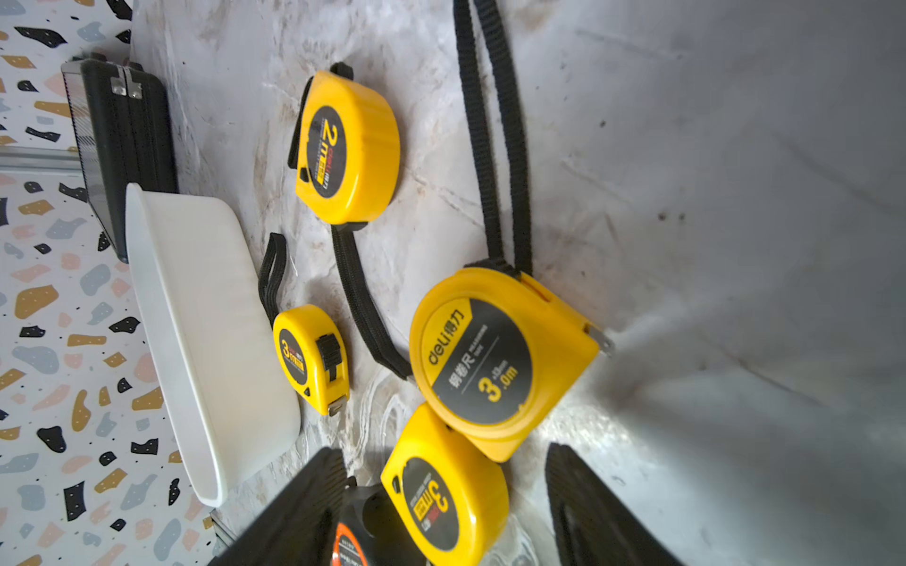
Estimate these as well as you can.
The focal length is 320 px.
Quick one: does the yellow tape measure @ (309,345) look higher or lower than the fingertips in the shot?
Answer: In the shot, the yellow tape measure @ (309,345) appears higher than the fingertips.
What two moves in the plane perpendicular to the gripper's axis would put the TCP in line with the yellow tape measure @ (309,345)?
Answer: Shift 0.078m left and 0.022m down.
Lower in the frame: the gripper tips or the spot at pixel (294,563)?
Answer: In the frame, the spot at pixel (294,563) appears lower than the gripper tips.
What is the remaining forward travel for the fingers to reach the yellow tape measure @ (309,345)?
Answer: 0.082m more.
